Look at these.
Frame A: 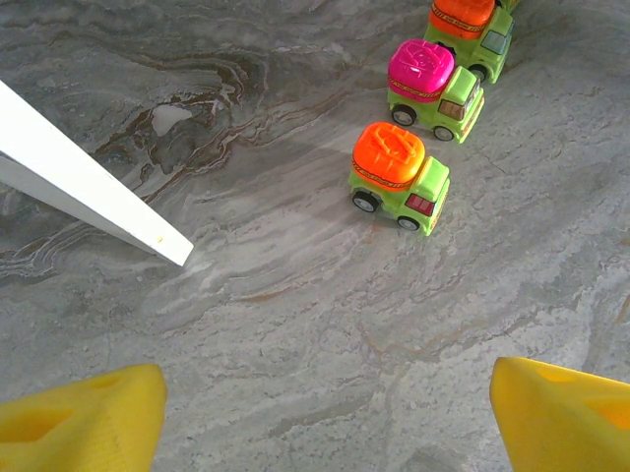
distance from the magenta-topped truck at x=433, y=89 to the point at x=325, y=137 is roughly 2.3 inches
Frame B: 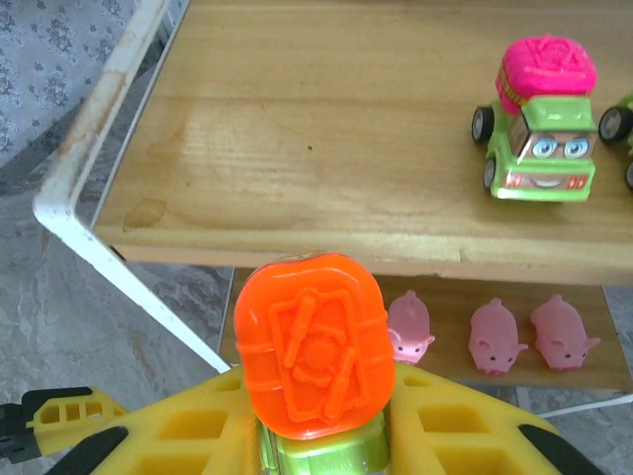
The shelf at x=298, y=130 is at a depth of 6.0 inches.
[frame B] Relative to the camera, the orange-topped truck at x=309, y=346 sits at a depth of 2.3 inches.
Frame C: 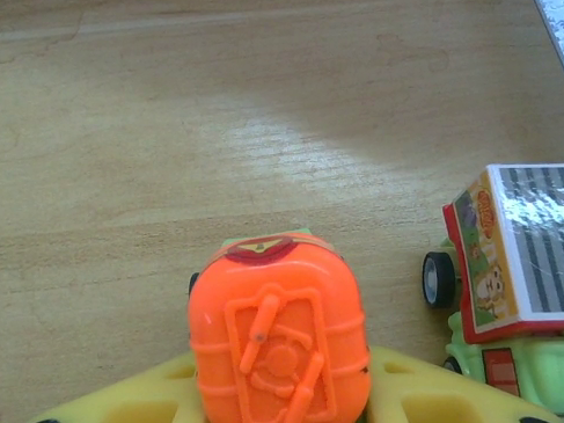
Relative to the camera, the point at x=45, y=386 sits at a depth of 4.1 inches.
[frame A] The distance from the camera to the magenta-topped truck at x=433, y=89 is 7.1 inches.
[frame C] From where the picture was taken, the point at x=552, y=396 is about 2.9 inches away.
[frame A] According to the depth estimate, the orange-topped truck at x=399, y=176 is 6.4 inches from the camera.
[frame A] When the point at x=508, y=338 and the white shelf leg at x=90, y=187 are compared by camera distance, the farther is the point at x=508, y=338.
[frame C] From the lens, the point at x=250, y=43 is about 5.5 inches away.
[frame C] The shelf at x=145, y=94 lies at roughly 5.2 inches from the camera.
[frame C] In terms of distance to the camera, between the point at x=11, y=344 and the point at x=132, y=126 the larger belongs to the point at x=132, y=126.
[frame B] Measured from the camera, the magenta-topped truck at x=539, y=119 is 4.4 inches away.
